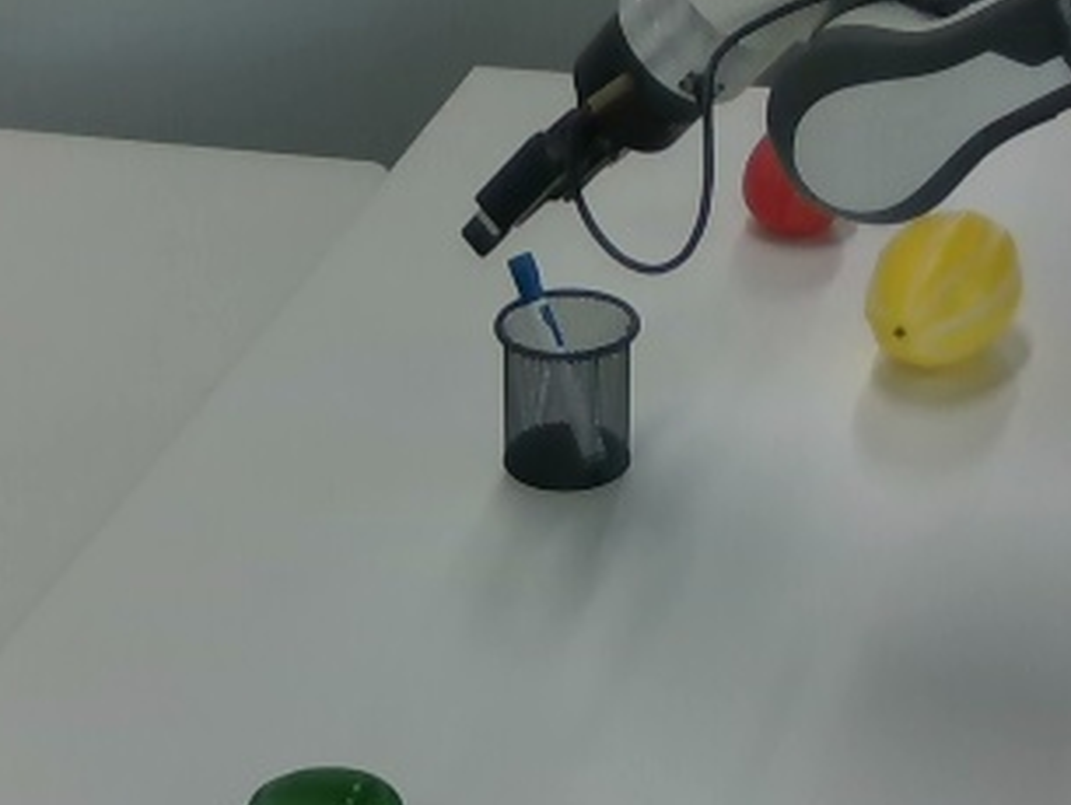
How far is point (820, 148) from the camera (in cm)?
102.6
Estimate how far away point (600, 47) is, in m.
1.171
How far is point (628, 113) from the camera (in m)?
1.171
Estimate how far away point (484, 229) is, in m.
1.249
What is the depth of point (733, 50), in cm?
111.2
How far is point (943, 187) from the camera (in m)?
1.030
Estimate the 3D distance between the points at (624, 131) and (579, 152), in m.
0.030
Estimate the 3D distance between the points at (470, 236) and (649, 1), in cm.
18.8
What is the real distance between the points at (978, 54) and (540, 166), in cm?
27.6
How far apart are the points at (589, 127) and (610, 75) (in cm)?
3.4
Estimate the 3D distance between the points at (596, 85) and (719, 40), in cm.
8.7
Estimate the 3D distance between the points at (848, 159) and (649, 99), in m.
0.170
